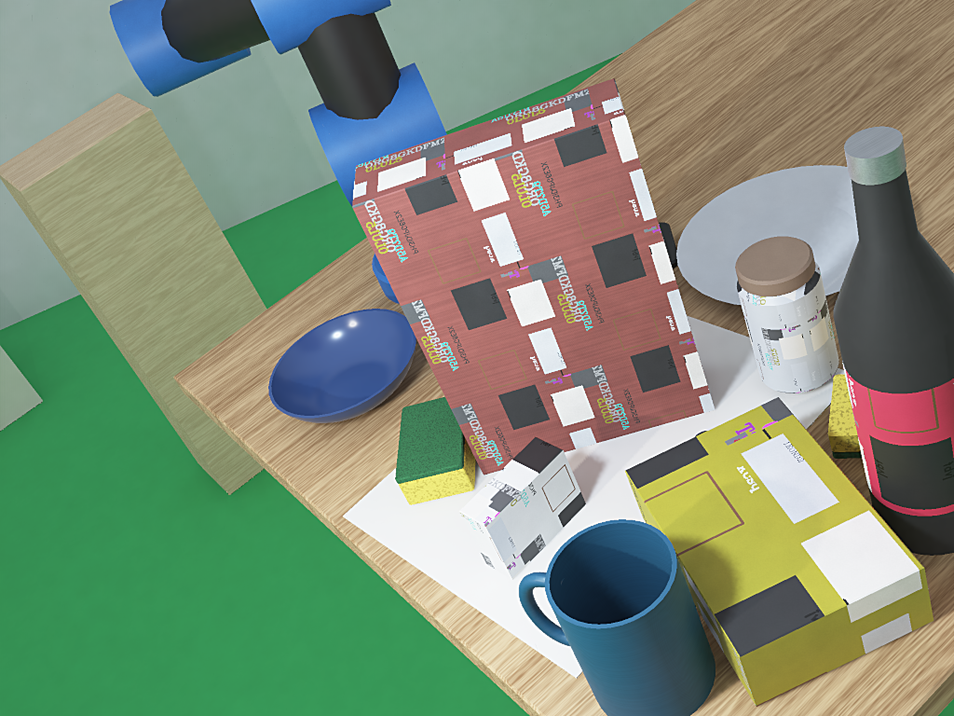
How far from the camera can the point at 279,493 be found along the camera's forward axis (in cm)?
251.2

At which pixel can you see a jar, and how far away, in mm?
(786, 314), 883 mm

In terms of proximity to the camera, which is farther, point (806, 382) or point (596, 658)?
point (806, 382)

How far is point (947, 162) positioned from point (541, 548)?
1.766 ft

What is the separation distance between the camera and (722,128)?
50.17 inches

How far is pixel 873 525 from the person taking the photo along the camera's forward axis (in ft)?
2.472

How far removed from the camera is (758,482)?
0.812 metres

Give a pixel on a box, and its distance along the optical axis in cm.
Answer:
[524, 507], 88.0 cm

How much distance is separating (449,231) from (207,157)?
8.804ft

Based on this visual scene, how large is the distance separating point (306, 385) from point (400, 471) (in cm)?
21.7

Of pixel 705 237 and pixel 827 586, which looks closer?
pixel 827 586

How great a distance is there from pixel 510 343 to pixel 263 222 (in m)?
2.668

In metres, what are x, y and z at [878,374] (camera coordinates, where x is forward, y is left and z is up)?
(0.698, -0.235, -0.010)

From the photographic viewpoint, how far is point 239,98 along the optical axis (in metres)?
3.303

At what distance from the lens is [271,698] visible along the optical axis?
82.49 inches

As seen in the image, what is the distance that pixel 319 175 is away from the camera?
11.438ft

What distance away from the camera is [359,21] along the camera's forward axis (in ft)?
3.516

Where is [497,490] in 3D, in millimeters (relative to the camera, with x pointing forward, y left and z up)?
(881, -15, -98)

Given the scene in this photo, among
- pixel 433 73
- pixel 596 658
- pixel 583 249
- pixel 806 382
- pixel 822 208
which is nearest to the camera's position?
pixel 596 658
